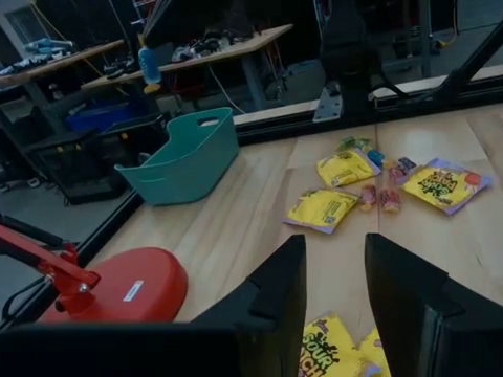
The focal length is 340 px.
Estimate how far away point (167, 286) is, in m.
0.341
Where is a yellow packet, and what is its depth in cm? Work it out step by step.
Position in the image: (347, 168)
Edge pixels: (321, 175), (369, 159)
Span in the image = sqrt((369 - 321)**2 + (175 - 159)**2) = 51 px
Real span ~ 7.1 cm
Depth = focal length * real span / span in the image = 340 * 7.1 / 51 = 47.3 cm
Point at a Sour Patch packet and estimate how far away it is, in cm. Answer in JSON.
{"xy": [442, 182], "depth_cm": 38.8}
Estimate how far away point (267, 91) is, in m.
3.267
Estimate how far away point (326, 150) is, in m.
0.558
